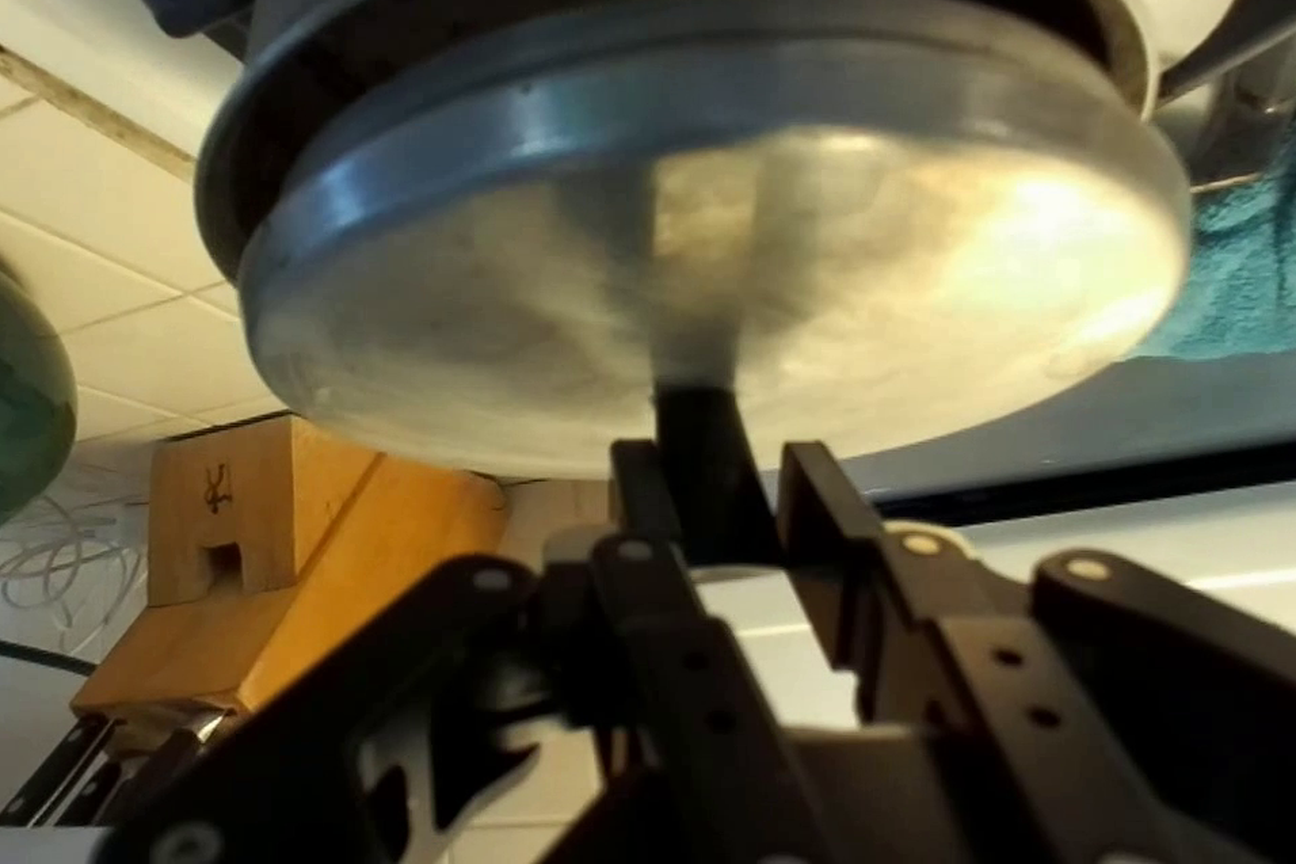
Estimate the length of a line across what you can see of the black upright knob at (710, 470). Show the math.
Physical size ≈ 1.5 cm
Endpoints: (666, 482), (754, 460)
Size in the image = √((754 − 666)² + (482 − 460)²) = 91 px
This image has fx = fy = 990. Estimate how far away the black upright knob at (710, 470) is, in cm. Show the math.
Distance from the camera = focal length × physical size ÷ size in the image = 990 × 1.5 ÷ 91 = 16.3 cm
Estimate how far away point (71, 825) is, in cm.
41.8
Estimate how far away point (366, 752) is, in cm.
9.1
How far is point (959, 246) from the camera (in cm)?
12.9
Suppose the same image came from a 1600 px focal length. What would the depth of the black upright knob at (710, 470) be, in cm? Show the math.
Distance from the camera = focal length × physical size ÷ size in the image = 1600 × 1.5 ÷ 91 = 26.4 cm
